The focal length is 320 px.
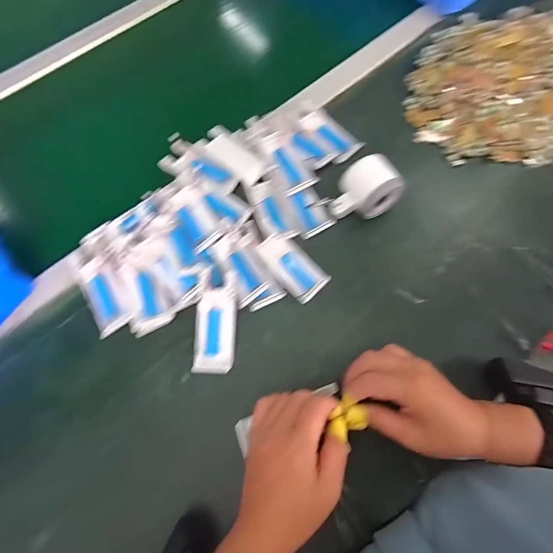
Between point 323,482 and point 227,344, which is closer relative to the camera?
point 323,482

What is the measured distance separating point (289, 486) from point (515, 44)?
1.993 feet

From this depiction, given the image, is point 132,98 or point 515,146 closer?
point 515,146

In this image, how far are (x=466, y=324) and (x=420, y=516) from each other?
7.66 inches

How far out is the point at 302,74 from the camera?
77.9 cm

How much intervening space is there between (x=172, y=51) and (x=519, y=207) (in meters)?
0.759

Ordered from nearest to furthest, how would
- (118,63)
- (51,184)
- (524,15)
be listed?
(524,15) → (51,184) → (118,63)

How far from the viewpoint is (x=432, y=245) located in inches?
14.82

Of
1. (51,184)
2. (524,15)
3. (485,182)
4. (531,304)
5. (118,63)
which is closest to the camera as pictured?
(531,304)

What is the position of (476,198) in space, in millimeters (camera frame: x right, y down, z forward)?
(260, -102, 397)

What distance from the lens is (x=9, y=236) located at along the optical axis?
0.526 metres

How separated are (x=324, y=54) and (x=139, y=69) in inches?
16.64

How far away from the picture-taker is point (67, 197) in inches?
24.96

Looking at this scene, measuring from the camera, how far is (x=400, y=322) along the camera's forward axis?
39.1 cm

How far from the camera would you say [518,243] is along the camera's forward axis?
0.374m

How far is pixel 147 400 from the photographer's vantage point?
14.09 inches

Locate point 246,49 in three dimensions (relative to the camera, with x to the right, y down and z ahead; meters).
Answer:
(-0.069, -0.544, 0.749)

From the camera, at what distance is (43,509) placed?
39.4 centimetres

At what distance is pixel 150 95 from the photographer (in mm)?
733

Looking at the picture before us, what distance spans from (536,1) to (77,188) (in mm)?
916

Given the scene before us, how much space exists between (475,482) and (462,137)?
15.59 inches

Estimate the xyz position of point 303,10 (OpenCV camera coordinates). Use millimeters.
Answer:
(62, -593, 689)
